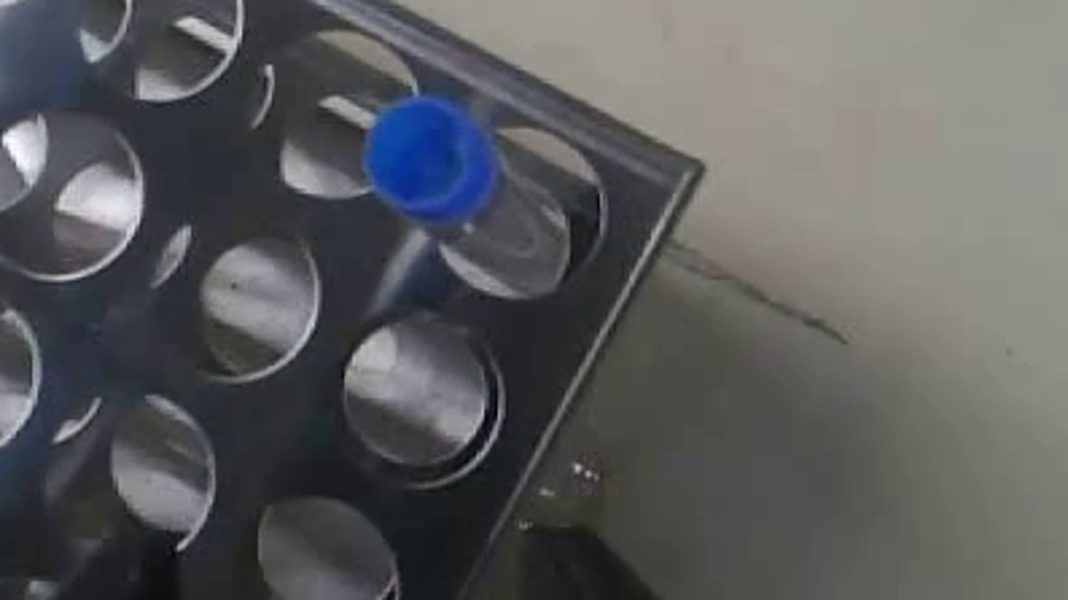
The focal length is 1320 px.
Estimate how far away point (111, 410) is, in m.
0.164
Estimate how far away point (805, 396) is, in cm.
24.0
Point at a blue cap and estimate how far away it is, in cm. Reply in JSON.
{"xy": [429, 154], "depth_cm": 13.2}
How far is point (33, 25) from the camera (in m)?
0.170
